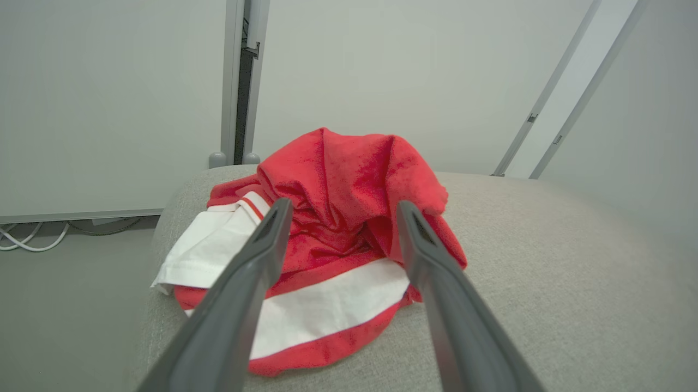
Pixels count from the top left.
| depth to point (389, 328) | 21 cm |
| depth margin point (64, 224) over point (446, 335) | 57 cm |
| distance from camera to point (643, 126) | 69 cm |
| distance from camera to point (72, 173) | 53 cm |
| depth reading for point (612, 89) | 77 cm |
| point (517, 332) depth value | 24 cm |
